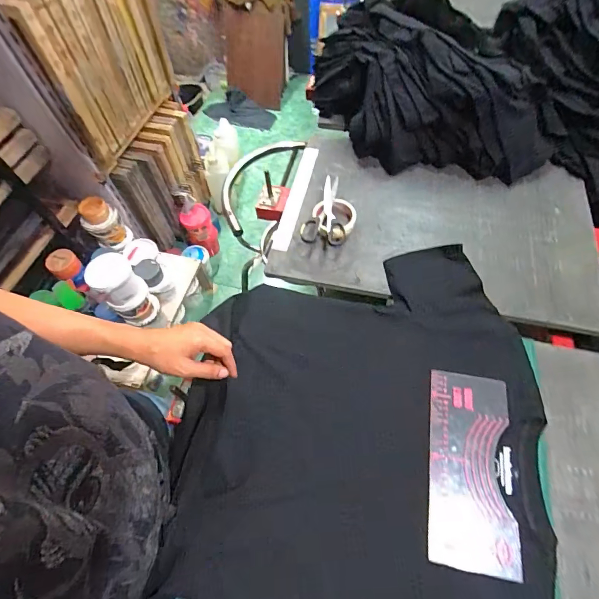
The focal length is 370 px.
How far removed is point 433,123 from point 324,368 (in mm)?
614

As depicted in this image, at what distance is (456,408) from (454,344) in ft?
0.361

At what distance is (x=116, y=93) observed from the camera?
4.277 feet

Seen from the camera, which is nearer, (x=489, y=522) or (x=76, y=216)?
(x=489, y=522)

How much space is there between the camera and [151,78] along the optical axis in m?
1.512

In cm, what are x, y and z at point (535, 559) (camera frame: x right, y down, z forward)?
(31.0, 34.0, 48.8)

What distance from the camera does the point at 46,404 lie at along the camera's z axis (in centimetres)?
25.9

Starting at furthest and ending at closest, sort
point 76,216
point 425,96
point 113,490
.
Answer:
1. point 76,216
2. point 425,96
3. point 113,490

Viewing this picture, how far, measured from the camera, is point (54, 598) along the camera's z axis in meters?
0.226

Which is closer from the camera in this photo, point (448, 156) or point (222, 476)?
point (222, 476)

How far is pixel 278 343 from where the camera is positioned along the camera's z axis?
0.674 metres

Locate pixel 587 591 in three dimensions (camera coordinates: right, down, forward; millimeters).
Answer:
(364, 367, 469)

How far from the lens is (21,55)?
988mm

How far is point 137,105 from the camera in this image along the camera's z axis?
1410mm

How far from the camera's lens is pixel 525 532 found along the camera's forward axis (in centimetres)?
50.2

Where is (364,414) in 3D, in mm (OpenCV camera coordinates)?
(106, 184, 593)

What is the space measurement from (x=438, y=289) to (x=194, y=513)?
0.546 meters

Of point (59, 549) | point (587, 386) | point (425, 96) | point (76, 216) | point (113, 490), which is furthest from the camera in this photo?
point (76, 216)

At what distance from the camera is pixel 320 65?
0.983 m

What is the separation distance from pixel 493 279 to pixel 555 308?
11.4 centimetres

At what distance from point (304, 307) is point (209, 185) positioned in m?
1.493

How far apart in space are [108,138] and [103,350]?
115.5cm

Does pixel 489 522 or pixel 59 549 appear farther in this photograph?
pixel 489 522
